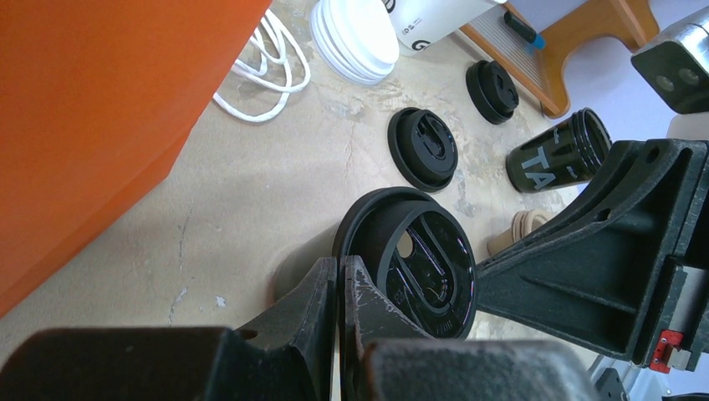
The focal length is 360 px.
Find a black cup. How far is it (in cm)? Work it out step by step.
Location: (557, 160)
Opposite edges: (544, 132), (575, 184)
Span in pixels = sqrt((575 - 544)^2 + (184 - 132)^2) = 61 px
Actual span ≈ 7.2 cm
Depth = focal length * actual span / span in pixels = 360 * 7.2 / 61 = 42.5 cm
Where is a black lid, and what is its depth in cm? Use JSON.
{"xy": [421, 142], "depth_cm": 33.9}
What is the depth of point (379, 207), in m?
0.17
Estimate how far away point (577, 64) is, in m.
0.64
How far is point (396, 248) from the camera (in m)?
0.17
